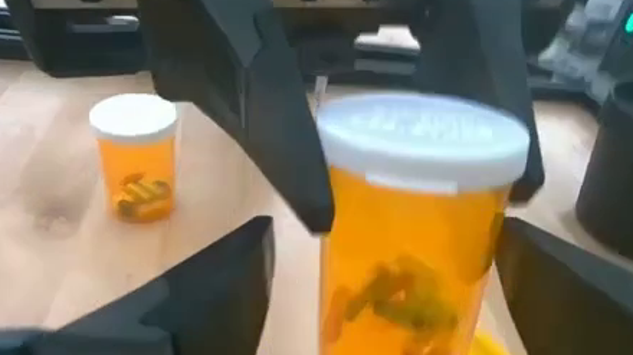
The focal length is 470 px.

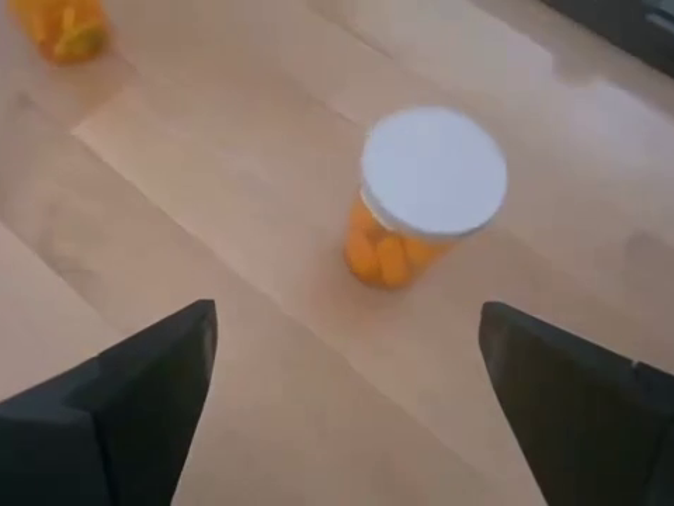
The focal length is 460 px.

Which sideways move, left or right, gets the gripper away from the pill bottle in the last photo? Right
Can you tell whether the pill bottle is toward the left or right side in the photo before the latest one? Right
